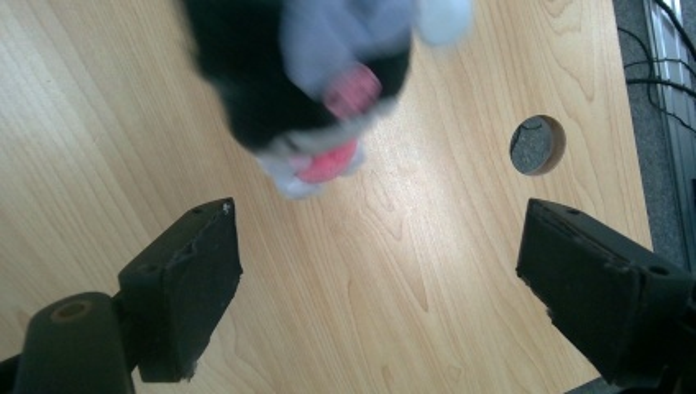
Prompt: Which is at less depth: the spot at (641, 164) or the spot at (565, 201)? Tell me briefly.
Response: The spot at (565, 201) is nearer the lens.

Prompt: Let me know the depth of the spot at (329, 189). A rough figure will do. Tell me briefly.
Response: Roughly 273 millimetres from the viewpoint.

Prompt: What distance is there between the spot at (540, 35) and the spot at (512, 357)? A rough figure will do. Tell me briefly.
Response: approx 281 millimetres

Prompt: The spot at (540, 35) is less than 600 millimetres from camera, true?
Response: Yes.

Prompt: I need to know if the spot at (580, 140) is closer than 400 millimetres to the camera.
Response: Yes.

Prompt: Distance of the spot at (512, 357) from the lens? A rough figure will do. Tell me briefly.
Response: It's about 335 millimetres away.

